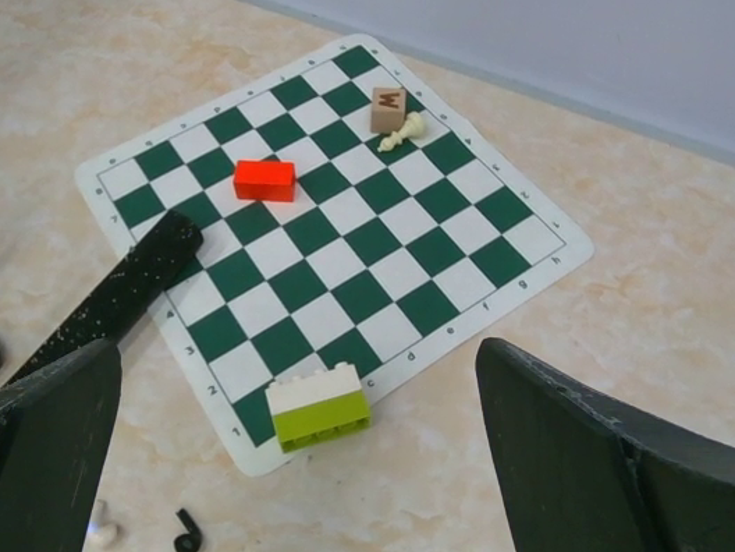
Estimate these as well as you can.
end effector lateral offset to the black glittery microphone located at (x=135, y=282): Left 13.2cm.
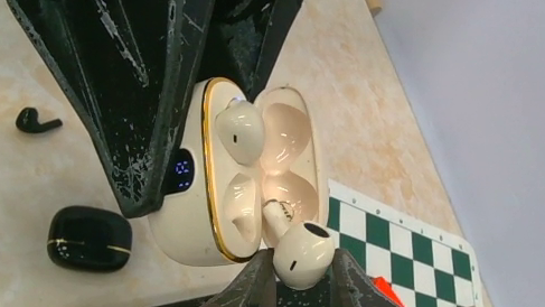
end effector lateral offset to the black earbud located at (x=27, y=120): Left 19.7cm.
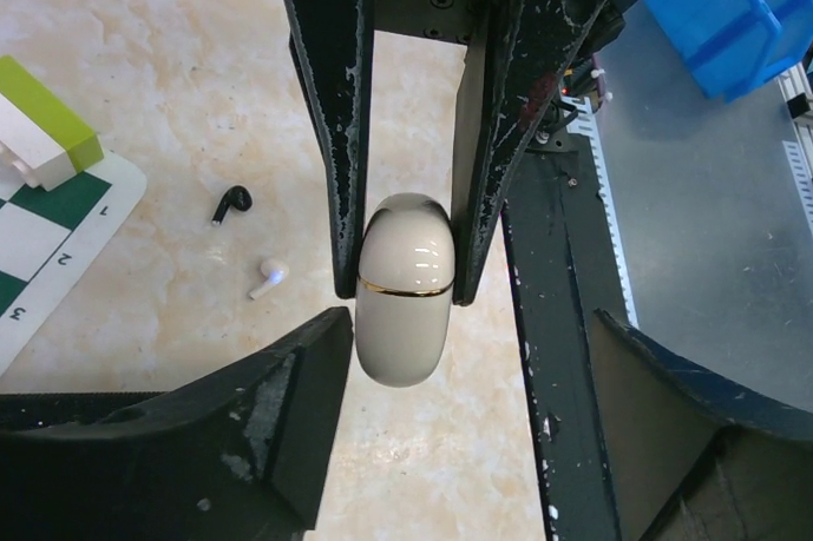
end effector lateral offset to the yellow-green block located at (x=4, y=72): Left 26.5cm.
